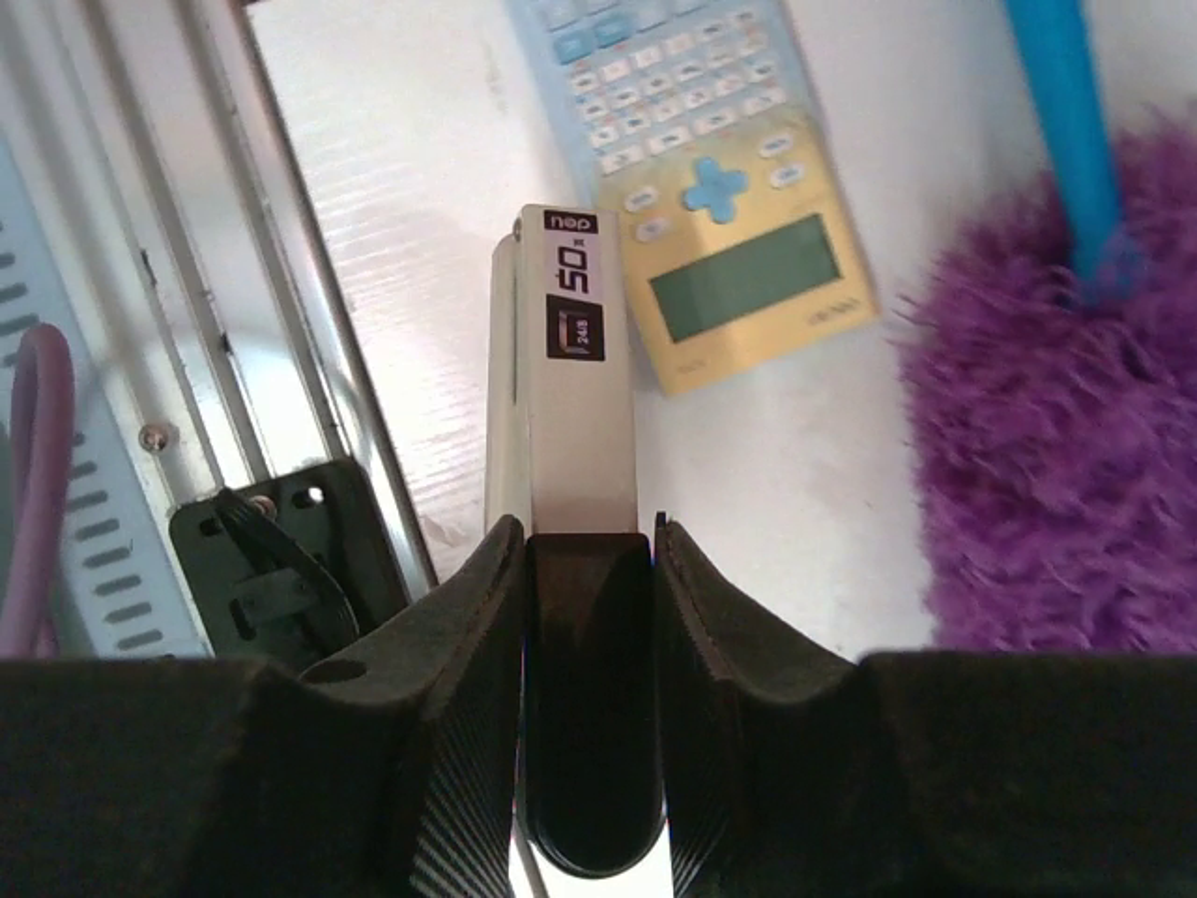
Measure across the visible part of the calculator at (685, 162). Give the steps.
Physical size ~ 7.7 cm
Opposite edges: (588, 199), (814, 115)
Size in pixels = sqrt((814 - 588)**2 + (199 - 115)**2) = 241 px
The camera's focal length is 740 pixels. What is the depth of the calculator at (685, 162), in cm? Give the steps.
Depth = focal length * physical size / size in pixels = 740 * 7.7 / 241 = 23.6 cm
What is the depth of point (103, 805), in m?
0.03
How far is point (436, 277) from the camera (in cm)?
25.6
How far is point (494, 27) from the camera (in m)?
0.24
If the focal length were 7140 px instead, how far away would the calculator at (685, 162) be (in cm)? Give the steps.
Depth = focal length * physical size / size in pixels = 7140 * 7.7 / 241 = 228.1 cm
